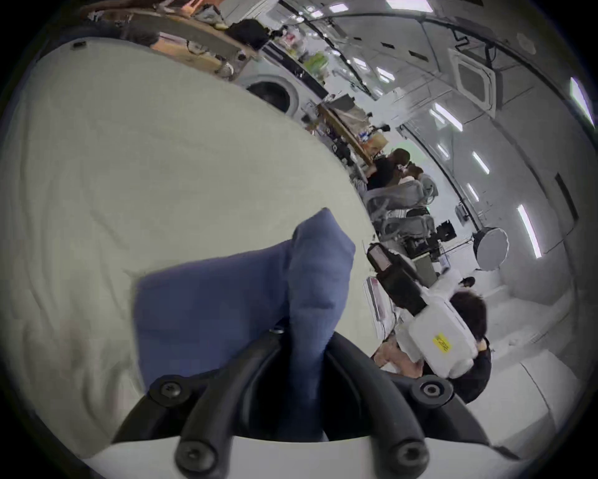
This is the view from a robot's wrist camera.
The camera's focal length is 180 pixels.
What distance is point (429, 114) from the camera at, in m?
4.942 m.
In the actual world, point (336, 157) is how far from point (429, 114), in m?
8.047 m.
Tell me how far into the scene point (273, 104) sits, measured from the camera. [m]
1.014 m.
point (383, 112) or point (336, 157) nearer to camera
Point (336, 157).
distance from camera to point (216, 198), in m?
0.272 m.
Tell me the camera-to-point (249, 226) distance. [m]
0.301 m.
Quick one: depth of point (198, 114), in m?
0.315 m.
